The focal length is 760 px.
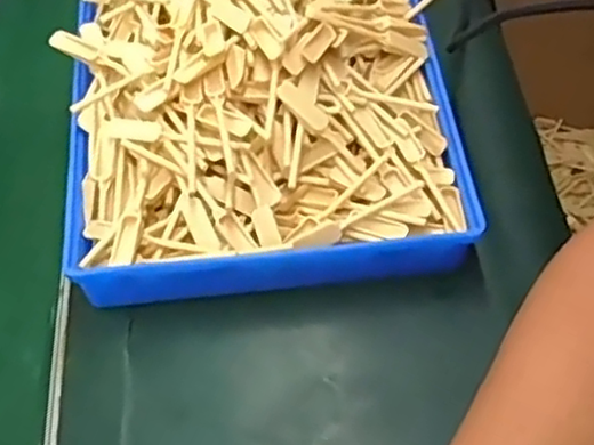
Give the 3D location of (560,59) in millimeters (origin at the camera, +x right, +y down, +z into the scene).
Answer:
(368, -227, 1064)

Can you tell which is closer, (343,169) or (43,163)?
(343,169)

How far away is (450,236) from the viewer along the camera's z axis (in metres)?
0.41

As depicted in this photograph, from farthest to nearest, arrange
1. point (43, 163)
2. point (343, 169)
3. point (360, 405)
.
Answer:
point (43, 163) → point (343, 169) → point (360, 405)

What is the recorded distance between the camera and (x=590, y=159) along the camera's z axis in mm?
1031

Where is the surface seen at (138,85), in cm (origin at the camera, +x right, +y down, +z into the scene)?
(-9.6, -8.3, 46.1)

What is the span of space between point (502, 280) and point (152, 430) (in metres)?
0.22

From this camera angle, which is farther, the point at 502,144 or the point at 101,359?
the point at 502,144

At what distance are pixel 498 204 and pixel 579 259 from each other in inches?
4.12

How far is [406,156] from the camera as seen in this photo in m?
0.45

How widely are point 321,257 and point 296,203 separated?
47 millimetres

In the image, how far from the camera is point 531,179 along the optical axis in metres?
0.48

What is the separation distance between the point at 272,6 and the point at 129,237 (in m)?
0.17

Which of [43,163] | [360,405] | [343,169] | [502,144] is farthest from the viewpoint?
[43,163]

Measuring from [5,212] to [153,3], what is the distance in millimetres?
220

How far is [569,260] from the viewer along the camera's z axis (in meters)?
0.37

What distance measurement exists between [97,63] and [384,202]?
20.1 centimetres

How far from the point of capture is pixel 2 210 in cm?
60.0

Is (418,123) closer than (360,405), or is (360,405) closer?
(360,405)

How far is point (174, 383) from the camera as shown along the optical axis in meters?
0.40

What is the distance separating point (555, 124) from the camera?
1065 millimetres

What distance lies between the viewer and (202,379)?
15.90 inches

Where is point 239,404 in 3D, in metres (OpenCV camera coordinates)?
(-0.030, 0.096, 0.396)
